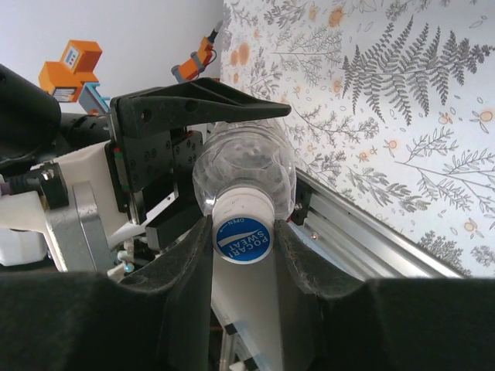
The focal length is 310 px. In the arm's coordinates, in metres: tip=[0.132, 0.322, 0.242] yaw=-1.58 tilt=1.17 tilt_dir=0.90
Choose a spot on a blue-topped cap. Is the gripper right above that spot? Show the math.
Blue-topped cap: pixel (242, 234)
Where the gripper would land: (488, 174)
Gap right in the image ~ 0.012 m, ignoring height (the point only appears left of the landing spot because of the viewpoint)
Gap up in the image ~ 0.001 m
Image right, in the arm's axes = (cos(yaw), sin(yaw)) = (cos(-1.58), sin(-1.58)) = (-0.009, -1.000)
Image up, in the arm's axes = (-sin(yaw), cos(yaw)) = (1.000, -0.009)
Move = gap right * image right + gap up * image up = 0.012 * (-0.009, -1.000) + 0.001 * (1.000, -0.009) = (0.001, -0.012) m
New position = tip + move = (0.132, 0.322) + (0.001, -0.012) = (0.133, 0.310) m
Distance to move = sqrt(0.001**2 + (-0.012)**2) = 0.012 m
Lined up (within 0.02 m)? 0.012 < 0.02, so yes
